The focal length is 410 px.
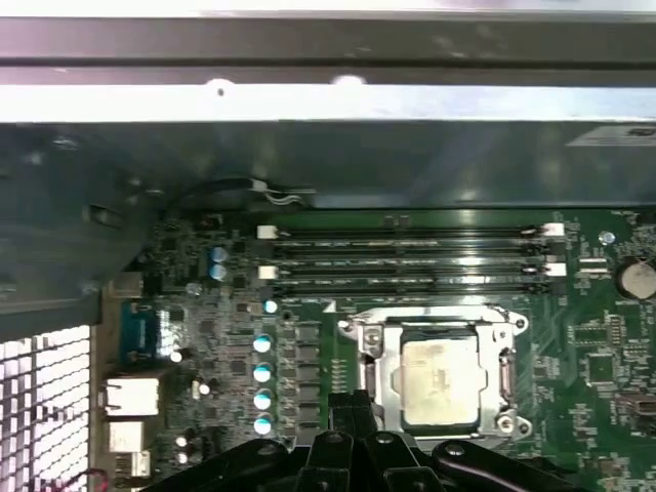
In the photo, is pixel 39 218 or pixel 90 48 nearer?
pixel 90 48

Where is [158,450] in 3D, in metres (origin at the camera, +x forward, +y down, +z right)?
(0.206, 0.102, -0.086)

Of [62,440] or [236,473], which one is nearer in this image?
[236,473]

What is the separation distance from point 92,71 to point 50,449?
14.4 cm

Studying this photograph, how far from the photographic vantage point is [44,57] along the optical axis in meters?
0.072

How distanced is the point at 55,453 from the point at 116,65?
0.492ft

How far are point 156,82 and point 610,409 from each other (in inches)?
10.40

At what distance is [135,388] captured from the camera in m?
0.184

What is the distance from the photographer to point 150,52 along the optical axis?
0.236ft

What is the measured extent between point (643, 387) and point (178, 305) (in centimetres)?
25.7

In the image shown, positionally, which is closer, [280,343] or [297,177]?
[297,177]

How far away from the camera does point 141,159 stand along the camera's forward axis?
137 mm

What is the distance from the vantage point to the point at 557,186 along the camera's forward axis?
0.180 metres

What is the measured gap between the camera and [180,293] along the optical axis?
0.710ft

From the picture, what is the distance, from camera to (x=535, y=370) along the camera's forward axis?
21.9cm

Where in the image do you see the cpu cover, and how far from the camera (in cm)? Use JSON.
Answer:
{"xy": [431, 319], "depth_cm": 21.7}

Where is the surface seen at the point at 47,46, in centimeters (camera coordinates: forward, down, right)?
(7.1, -3.6, -4.9)

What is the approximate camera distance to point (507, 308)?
0.220 metres
